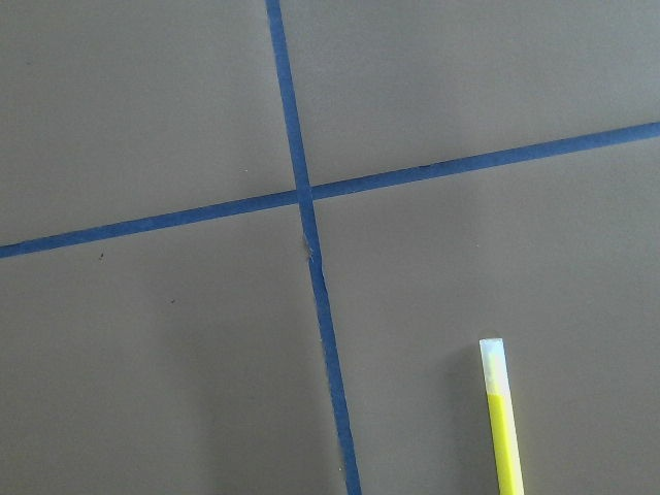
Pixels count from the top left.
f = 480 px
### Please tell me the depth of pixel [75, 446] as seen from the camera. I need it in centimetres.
35.8 centimetres, roughly.

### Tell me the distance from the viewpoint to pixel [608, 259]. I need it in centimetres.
That's 32.8 centimetres.

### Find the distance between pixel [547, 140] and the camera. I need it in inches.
Roughly 13.1 inches.

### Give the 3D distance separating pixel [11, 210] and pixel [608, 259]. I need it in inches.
It comes to 17.3 inches.

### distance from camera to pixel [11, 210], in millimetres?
Somewhere near 365 millimetres.

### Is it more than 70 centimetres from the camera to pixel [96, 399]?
no

